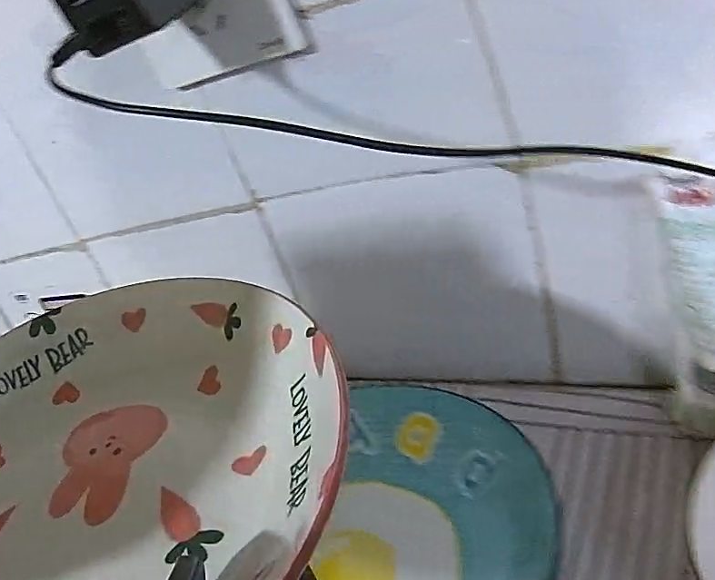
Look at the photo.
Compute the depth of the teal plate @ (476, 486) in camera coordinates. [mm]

287

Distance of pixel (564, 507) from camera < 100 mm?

No

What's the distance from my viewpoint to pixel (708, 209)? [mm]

249

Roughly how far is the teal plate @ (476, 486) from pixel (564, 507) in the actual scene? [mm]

44

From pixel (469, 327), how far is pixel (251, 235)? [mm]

134

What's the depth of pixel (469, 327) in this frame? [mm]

374

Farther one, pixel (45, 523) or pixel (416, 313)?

pixel (416, 313)

